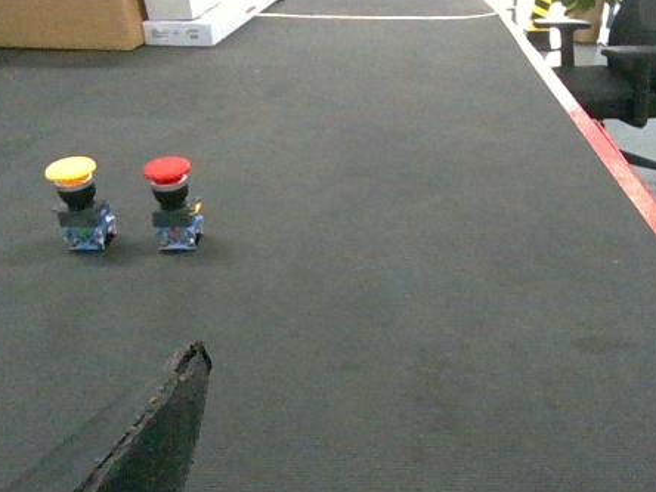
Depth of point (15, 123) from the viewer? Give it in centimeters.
85 cm.
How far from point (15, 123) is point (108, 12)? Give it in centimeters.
38 cm.
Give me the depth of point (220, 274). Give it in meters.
0.51 m.
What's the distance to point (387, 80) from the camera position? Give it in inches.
39 in.
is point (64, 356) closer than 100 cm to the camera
Yes.
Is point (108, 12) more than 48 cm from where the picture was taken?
Yes.
